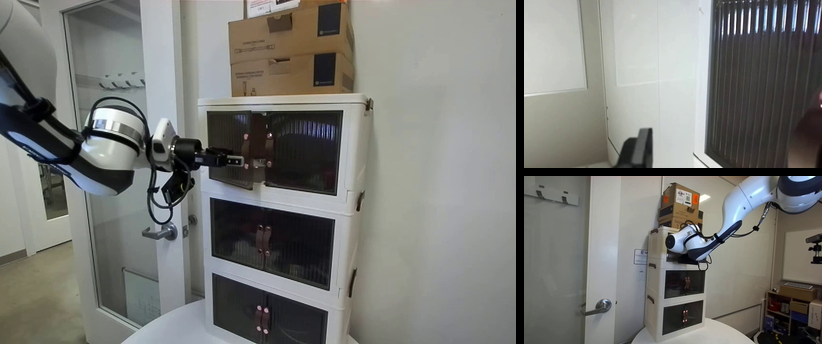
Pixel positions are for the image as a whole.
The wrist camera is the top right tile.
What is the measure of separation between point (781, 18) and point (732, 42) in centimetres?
7.4

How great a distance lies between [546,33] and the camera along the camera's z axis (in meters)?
2.213

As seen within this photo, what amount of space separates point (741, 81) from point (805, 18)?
101 mm

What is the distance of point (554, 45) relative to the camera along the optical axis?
2247 millimetres

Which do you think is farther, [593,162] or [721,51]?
[593,162]

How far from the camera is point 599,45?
2371mm

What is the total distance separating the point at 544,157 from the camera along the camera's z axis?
2338mm

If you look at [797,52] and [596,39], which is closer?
[797,52]

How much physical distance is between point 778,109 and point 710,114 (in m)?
0.120

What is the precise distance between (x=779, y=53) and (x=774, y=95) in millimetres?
40

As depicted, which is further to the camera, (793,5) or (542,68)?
(542,68)

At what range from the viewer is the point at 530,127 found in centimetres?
226.1

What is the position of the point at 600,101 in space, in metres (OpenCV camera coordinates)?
(-0.603, 0.149, 2.437)

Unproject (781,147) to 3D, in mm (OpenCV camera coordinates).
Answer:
(102, 59, 272)

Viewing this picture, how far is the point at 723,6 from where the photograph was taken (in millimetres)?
337

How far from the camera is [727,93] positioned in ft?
1.138

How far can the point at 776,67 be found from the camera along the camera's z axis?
27.2 centimetres

